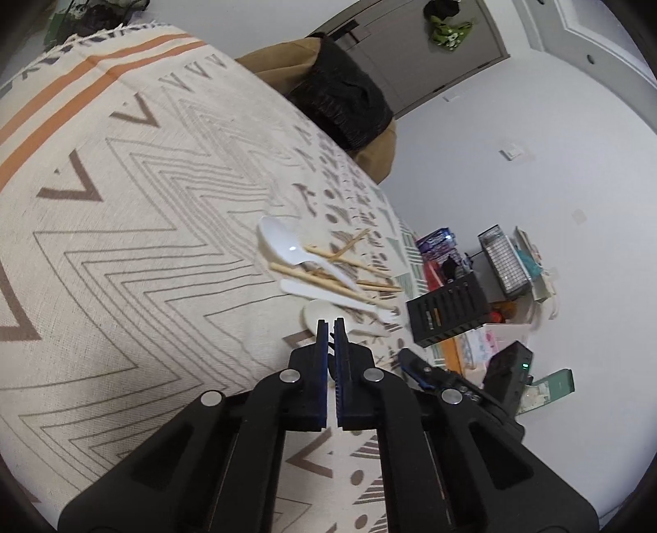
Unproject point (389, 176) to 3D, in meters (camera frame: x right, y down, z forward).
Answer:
(0.378, -0.529, 1.457)

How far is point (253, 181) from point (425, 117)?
1.699 m

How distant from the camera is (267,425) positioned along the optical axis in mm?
56

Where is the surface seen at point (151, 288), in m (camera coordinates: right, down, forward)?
(-0.093, 0.014, 0.109)

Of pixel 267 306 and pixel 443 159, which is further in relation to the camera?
pixel 443 159

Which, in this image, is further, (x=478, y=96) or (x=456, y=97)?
(x=456, y=97)

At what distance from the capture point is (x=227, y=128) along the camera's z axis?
0.708 ft

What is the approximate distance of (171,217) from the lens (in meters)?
0.135

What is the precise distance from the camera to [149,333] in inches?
3.86

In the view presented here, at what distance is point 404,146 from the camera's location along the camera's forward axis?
4.819 ft

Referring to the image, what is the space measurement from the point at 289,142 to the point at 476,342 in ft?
2.176

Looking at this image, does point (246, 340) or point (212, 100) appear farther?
point (212, 100)

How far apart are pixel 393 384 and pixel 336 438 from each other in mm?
124

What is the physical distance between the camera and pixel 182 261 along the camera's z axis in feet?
0.431

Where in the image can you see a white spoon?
(314,314)

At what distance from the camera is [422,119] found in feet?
4.725

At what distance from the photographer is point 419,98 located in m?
1.469

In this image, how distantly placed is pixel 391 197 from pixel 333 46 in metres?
1.025
